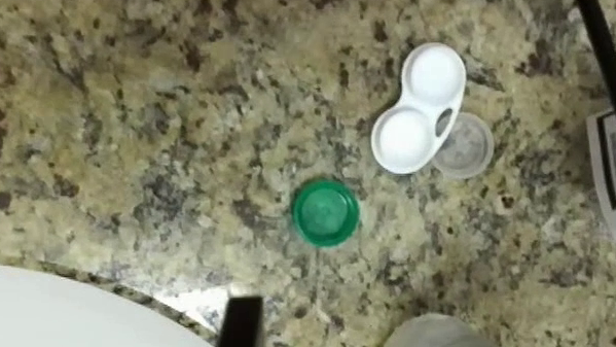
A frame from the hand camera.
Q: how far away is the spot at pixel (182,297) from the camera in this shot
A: 0.350 meters.
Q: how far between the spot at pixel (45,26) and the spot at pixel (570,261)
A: 0.280 meters.
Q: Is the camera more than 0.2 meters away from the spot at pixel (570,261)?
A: Yes.
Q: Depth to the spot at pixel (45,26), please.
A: 0.325 meters.
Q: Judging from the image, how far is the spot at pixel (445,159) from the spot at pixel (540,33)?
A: 0.078 meters.
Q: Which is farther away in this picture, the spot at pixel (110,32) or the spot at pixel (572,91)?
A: The spot at pixel (572,91).
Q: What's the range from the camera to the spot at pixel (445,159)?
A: 0.372 meters.
